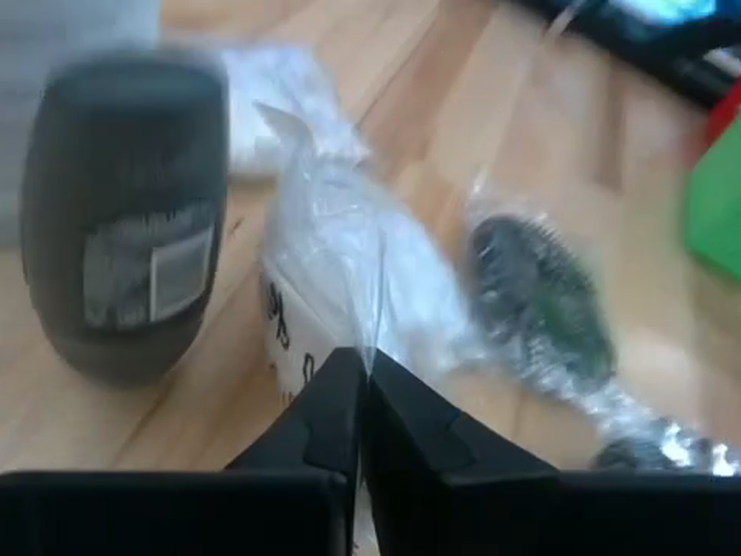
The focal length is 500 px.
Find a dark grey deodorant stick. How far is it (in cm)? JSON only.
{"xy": [125, 169], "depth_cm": 8.3}
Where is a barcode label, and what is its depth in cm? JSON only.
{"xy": [181, 260], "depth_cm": 10.6}
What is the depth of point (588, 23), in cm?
44.7
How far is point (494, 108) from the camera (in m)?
0.333
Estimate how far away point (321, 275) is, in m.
0.110
